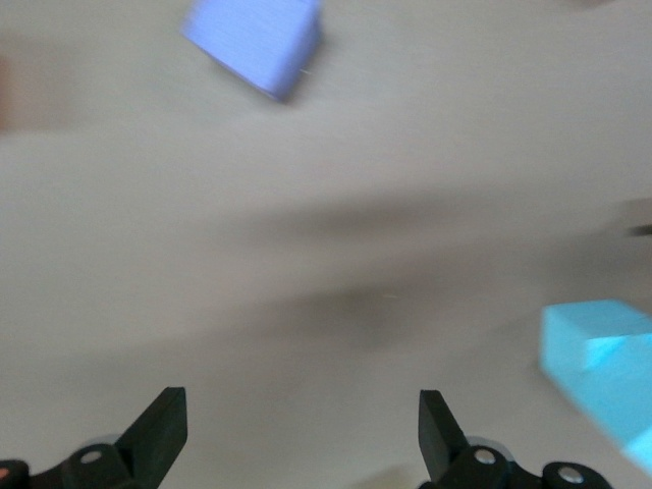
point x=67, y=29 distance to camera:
28 cm.
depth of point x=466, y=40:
28 cm.
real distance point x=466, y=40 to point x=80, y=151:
30 cm.
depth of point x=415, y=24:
28 cm.
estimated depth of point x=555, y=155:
31 cm.
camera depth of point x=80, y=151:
30 cm.
